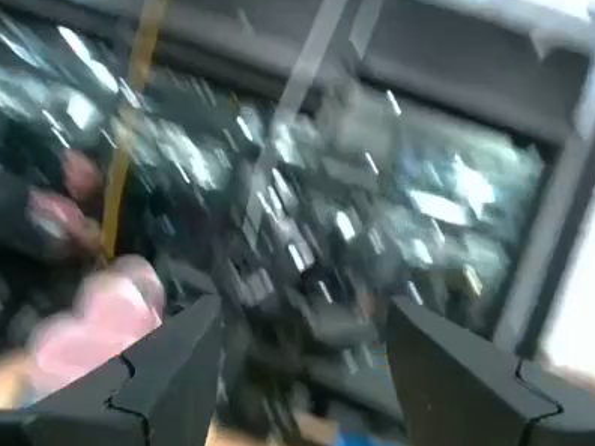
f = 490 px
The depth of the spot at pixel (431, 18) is 318 cm.
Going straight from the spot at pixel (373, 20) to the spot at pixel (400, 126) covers 70 cm.
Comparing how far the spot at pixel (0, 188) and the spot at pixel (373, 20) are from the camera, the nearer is the spot at pixel (0, 188).
